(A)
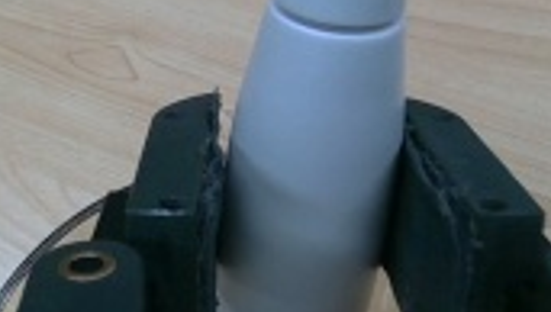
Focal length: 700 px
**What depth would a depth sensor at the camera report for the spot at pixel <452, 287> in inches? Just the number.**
3.1

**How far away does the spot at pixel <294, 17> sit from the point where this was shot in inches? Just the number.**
3.2

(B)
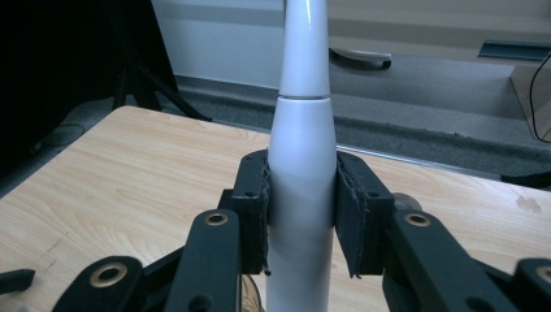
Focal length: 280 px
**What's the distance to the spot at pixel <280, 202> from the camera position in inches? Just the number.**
3.5

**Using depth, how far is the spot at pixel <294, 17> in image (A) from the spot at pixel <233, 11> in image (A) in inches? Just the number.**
7.9

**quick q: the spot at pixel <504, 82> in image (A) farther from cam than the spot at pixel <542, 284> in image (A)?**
yes

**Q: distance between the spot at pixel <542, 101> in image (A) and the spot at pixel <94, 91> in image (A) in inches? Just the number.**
6.3

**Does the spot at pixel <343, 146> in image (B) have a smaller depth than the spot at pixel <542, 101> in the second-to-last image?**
no

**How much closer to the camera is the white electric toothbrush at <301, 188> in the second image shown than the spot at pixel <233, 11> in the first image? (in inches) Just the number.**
7.4

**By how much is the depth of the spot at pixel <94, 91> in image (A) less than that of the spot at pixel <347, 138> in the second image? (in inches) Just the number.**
39.5

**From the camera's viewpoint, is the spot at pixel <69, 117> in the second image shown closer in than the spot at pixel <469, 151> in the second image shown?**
no

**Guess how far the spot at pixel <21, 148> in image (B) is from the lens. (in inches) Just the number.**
44.2

